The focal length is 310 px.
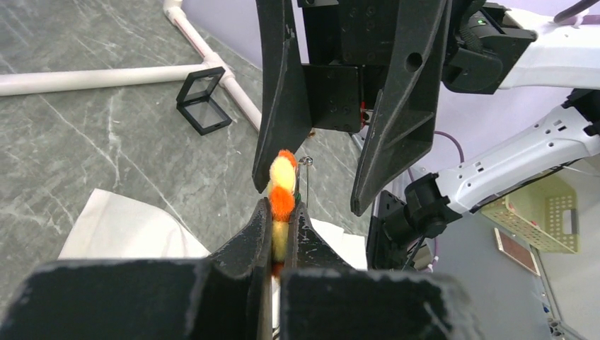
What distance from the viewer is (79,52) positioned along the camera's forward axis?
0.482m

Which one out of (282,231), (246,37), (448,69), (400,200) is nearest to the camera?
(282,231)

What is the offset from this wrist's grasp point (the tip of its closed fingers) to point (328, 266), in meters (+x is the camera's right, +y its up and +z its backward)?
(0.013, -0.006, 0.075)

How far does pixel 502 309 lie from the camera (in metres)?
0.639

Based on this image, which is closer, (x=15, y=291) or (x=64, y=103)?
(x=15, y=291)

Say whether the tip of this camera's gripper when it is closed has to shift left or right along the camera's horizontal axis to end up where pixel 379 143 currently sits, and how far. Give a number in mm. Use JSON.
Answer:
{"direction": "right", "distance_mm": 46}

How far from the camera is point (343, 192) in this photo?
604 mm

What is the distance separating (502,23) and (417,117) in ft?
0.564

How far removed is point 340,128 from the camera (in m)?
0.230

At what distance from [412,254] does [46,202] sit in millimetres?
529

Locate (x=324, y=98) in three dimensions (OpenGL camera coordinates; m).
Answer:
(0.018, 0.053, -0.220)

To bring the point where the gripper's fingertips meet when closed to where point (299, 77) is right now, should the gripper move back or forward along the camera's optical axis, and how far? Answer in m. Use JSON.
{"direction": "forward", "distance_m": 0.052}

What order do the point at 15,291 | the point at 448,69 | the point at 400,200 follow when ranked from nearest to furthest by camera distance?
the point at 448,69, the point at 15,291, the point at 400,200

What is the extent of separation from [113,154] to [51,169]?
7.1 cm

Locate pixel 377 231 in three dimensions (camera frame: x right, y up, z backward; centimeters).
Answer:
(14.7, -11.3, -57.4)

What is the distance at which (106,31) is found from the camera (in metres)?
0.536

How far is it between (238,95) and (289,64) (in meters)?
0.414

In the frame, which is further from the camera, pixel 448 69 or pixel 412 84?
pixel 448 69

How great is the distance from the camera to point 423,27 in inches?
5.73

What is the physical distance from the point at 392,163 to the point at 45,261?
0.355 meters

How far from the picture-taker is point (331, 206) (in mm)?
563

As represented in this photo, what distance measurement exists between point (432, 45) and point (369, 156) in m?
0.061

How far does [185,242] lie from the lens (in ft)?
1.260

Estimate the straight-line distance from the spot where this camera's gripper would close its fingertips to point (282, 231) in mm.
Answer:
48

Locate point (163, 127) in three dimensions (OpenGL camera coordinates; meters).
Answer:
(-0.213, 0.069, -0.478)

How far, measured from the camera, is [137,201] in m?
0.388

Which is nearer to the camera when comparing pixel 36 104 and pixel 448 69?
pixel 448 69
